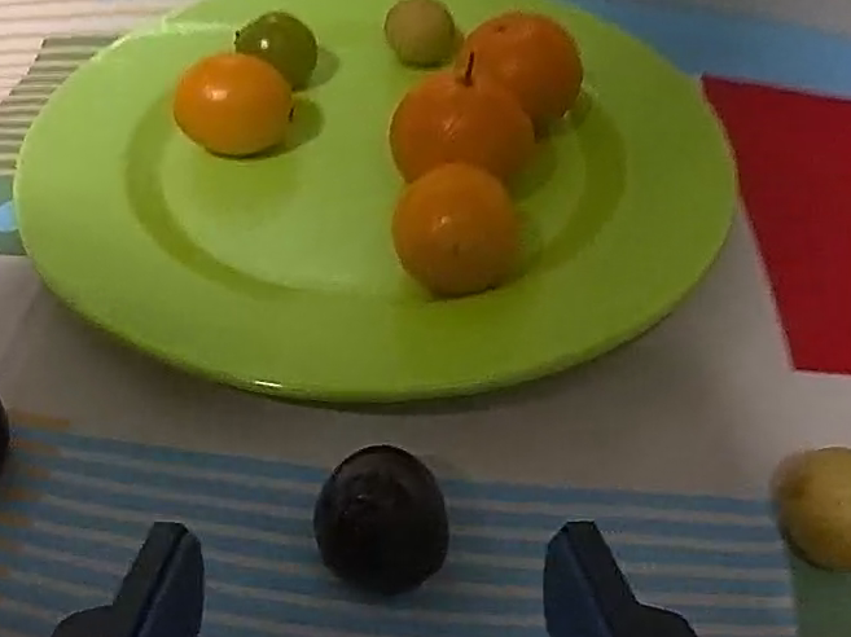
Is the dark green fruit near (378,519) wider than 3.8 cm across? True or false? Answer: False
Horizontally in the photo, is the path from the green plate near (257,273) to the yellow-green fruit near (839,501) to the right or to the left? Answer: Right
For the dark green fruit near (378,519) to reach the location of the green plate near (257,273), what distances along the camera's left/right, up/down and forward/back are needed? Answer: 3.1 cm to the left, then 4.8 cm up, then 6.7 cm forward
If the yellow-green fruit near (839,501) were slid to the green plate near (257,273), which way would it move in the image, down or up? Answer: Up
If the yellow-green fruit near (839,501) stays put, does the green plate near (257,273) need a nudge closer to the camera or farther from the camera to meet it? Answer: Closer
